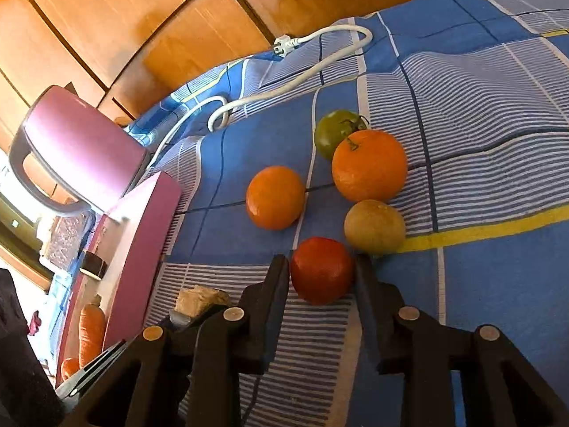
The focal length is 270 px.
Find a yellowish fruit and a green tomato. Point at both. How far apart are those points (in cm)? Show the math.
Yellowish fruit: pixel (374, 226), depth ≈ 11.4 cm
Green tomato: pixel (336, 133), depth ≈ 15.6 cm
Difference in the image plane ≈ 5.0 cm
Depth difference = 15.6 − 11.4 = 4.2 cm
Distance = √(difference in the image plane² + depth difference²) = √(5.0² + 4.2²) = 6.5 cm
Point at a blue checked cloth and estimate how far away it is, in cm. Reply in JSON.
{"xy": [525, 279], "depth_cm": 8.1}
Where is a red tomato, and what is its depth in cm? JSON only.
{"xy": [322, 270], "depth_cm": 10.9}
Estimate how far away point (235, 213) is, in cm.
19.5
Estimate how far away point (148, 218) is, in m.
0.20
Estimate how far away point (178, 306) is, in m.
0.13
